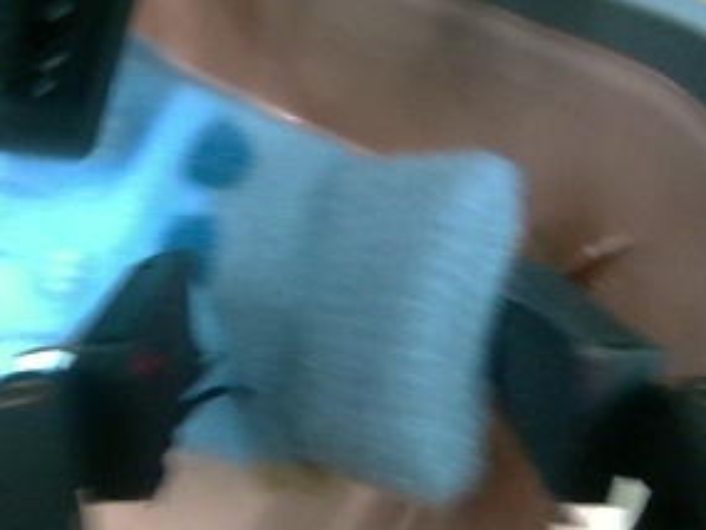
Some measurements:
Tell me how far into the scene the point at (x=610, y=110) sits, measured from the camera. It's roughly 10.5 cm from the lens.
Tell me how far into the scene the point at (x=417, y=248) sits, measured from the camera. It's roughly 9.7 cm from the lens.
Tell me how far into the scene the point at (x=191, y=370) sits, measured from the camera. It's roughly 8.8 cm from the lens.
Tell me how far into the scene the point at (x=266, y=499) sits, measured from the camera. It's roughly 15.4 cm from the lens.
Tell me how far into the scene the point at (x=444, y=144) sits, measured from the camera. It's roughly 14.6 cm from the lens.
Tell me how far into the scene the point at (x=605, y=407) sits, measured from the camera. It's roughly 7.3 cm from the lens.
